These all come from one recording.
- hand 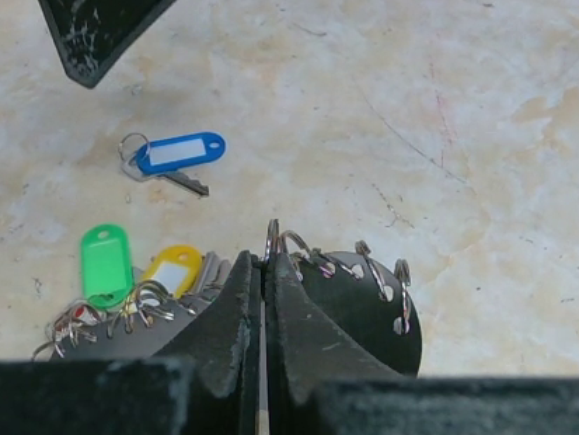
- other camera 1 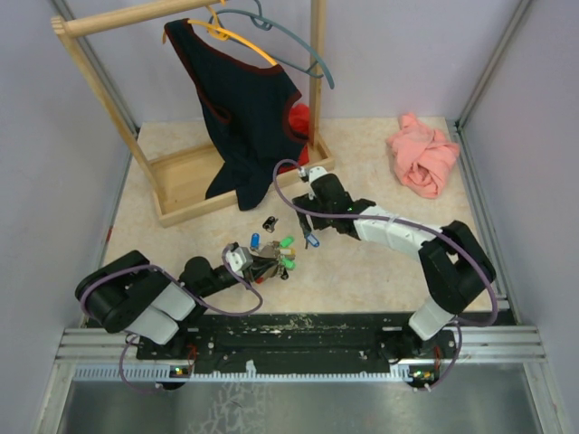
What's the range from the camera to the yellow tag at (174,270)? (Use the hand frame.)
24.5 cm
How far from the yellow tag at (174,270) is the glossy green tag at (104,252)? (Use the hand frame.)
3.5 cm
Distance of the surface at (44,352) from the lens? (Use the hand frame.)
22.7 cm
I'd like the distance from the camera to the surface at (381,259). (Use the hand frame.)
25.3 cm
